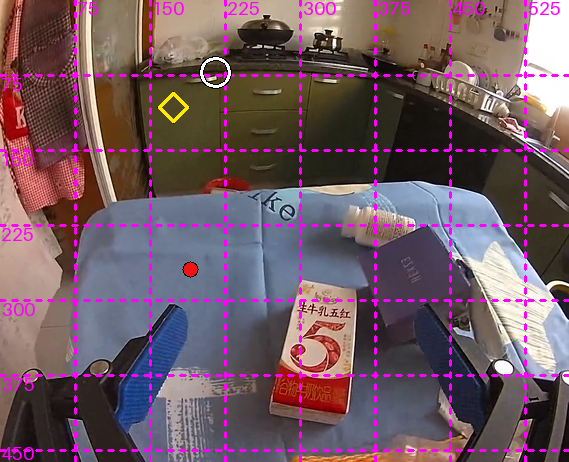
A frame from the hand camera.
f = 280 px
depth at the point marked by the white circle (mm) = 1163
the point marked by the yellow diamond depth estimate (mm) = 1206
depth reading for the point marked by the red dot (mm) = 279
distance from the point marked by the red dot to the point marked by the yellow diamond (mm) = 1214
